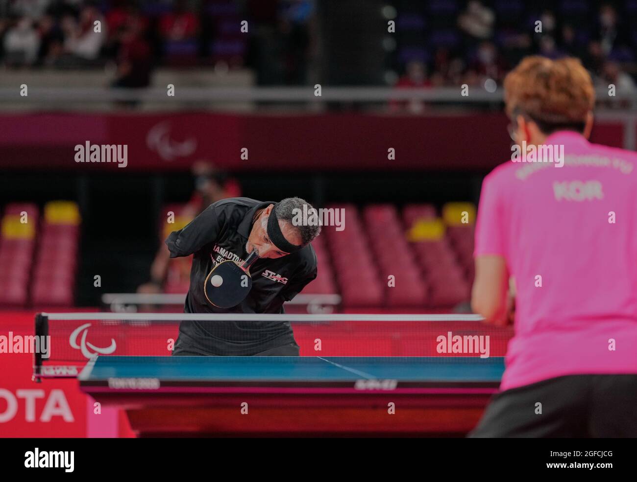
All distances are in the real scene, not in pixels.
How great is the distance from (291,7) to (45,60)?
11.2 ft

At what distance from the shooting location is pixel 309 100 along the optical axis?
405 inches

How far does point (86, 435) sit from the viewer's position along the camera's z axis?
4773 mm

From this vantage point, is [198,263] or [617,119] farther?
[617,119]

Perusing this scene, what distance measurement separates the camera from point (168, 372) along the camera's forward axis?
348 cm

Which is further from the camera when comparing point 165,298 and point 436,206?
point 436,206

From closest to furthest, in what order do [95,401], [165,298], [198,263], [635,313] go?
[635,313] < [95,401] < [198,263] < [165,298]

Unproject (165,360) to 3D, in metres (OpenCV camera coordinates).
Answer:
(-0.64, 0.50, 3.92)

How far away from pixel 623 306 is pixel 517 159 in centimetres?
48

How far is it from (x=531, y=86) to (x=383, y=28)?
30.1 feet

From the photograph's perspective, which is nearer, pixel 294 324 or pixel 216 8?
pixel 294 324

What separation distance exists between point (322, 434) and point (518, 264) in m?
1.73

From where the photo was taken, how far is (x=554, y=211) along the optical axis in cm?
218

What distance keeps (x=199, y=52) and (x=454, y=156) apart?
143 inches

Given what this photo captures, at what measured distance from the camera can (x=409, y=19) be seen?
12.4 meters

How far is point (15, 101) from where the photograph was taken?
10141mm

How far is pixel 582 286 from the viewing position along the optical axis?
2.16 meters

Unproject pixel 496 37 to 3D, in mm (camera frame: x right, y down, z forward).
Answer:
(2304, -2638, 12102)

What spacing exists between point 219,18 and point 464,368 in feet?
29.8

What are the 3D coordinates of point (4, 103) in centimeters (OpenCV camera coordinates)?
(-347, -153, 1033)

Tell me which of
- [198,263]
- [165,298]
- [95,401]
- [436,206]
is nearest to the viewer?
[95,401]

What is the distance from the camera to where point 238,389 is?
336 centimetres

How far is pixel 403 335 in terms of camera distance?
17.1 ft
